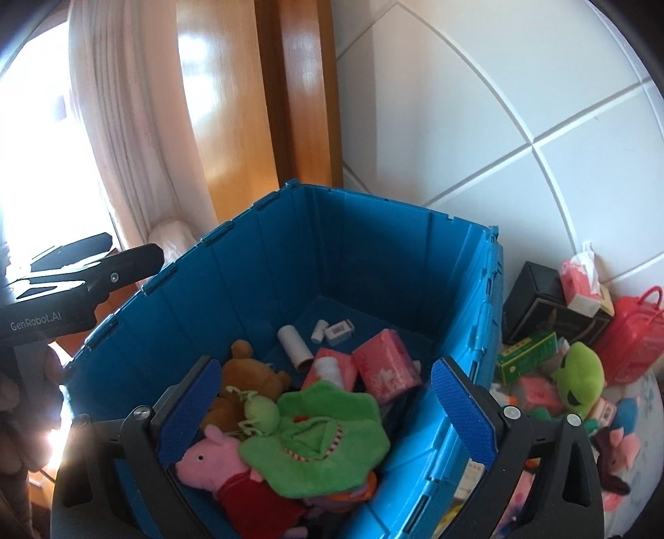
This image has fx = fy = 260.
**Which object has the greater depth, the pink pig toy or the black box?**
black box

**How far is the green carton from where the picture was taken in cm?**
39.2

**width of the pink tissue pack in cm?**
9.5

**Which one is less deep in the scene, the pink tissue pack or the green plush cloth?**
green plush cloth

